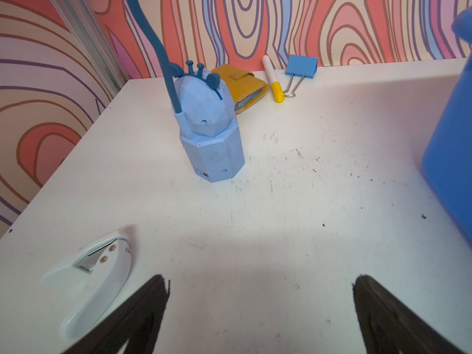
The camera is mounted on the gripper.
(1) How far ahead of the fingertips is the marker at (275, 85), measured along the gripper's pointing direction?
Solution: ~0.27 meters
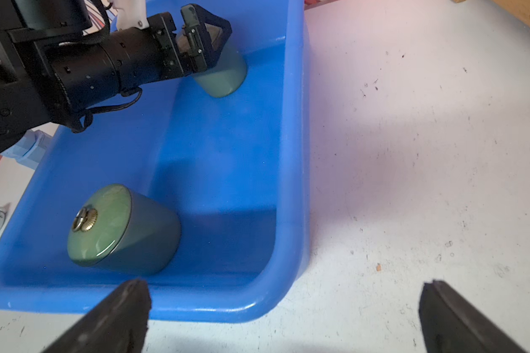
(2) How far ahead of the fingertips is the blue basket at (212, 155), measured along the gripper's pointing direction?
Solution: ~0.29 meters
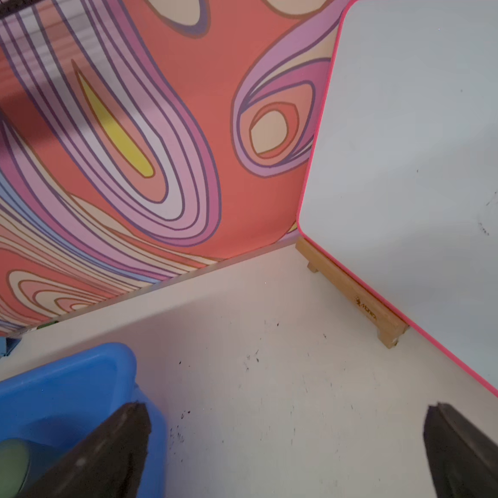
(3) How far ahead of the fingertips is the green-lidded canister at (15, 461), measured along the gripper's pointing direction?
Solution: ~0.11 meters
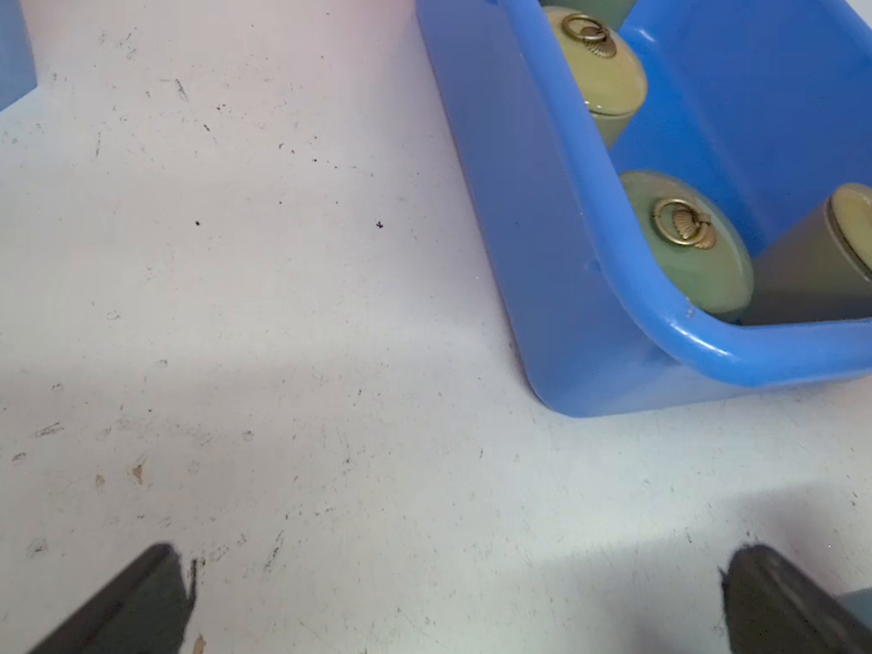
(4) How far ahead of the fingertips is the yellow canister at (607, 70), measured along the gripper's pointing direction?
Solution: ~0.25 meters
